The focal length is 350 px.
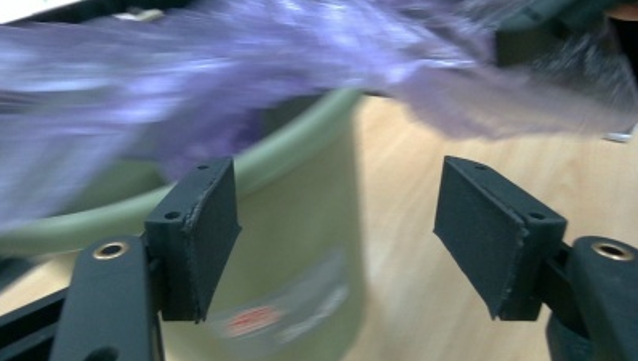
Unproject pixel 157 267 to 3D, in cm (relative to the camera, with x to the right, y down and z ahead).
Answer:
(-3.1, 1.7, 6.6)

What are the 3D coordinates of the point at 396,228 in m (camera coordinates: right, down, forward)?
(0.077, 0.047, 0.346)

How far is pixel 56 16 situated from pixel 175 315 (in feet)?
6.658

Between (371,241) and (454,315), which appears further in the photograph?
(371,241)

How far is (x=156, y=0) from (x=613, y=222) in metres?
2.193

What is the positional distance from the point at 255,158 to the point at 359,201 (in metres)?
0.105

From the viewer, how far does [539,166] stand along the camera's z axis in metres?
0.372

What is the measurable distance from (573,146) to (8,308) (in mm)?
634

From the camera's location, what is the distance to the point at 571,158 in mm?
371

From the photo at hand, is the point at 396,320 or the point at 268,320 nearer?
the point at 268,320

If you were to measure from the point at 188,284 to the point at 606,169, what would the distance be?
42.0 centimetres

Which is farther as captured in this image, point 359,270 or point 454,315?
point 454,315

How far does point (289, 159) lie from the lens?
0.395ft

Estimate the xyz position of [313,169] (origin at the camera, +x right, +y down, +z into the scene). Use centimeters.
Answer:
(-0.2, -0.5, 14.2)

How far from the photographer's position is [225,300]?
15.7cm

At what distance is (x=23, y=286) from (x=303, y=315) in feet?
1.278

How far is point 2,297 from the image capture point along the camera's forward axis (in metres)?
0.382

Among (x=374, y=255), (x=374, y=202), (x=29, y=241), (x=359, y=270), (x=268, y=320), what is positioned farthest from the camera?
(x=374, y=202)

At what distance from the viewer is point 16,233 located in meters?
0.109

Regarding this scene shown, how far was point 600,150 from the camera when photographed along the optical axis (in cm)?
37.2

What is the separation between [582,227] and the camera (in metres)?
0.304

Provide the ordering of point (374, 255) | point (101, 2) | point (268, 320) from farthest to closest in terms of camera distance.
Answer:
point (101, 2) → point (374, 255) → point (268, 320)

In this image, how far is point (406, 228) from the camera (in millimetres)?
343
